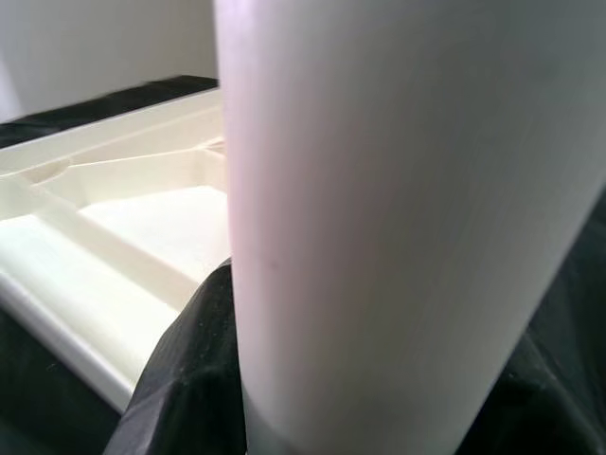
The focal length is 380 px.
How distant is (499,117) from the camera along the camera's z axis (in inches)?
1.75

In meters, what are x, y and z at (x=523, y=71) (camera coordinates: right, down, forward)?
(0.024, -0.016, 0.042)

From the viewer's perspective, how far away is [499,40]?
40 millimetres

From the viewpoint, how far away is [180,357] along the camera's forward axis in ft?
0.190

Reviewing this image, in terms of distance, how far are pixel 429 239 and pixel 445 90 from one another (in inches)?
0.74

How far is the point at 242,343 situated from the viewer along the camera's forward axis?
0.059 m

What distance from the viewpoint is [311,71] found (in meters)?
0.047

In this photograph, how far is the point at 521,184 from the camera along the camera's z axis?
4.9 centimetres

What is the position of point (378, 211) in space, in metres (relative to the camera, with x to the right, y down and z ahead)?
(0.010, -0.001, 0.050)

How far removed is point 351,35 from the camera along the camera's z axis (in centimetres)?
4.3

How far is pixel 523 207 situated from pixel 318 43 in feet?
0.111

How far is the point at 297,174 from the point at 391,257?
17mm

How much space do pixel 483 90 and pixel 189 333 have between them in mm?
54

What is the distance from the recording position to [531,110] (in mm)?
45

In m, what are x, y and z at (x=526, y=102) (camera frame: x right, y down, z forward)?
(0.026, -0.013, 0.044)

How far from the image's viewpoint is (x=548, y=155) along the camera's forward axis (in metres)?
0.048
